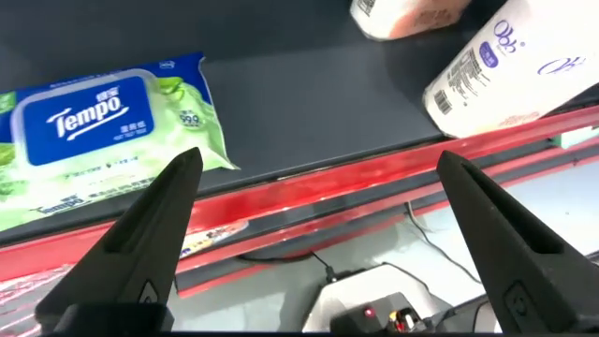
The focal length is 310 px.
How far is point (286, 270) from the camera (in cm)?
112.2
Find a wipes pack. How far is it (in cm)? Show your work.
Location: (96, 129)
Opposite edges: (85, 77), (116, 194)
Size in pixels = √((116 - 85)² + (194 - 77)²) = 121 px
Actual size ≈ 10.3 cm
Depth = focal length · actual size / size in pixels = 310 · 10.3 / 121 = 26.4 cm
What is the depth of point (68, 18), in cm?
33.3
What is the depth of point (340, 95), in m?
0.353
